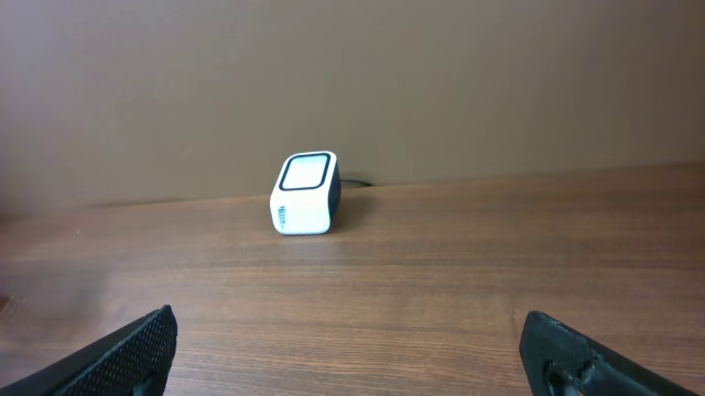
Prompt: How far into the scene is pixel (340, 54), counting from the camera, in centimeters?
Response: The camera is 55.1 centimeters from pixel (340, 54).

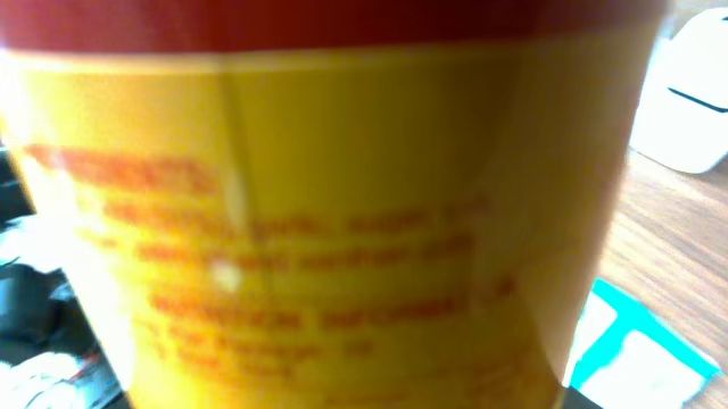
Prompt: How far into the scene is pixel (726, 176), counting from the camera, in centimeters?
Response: The camera is 35.9 centimeters from pixel (726, 176).

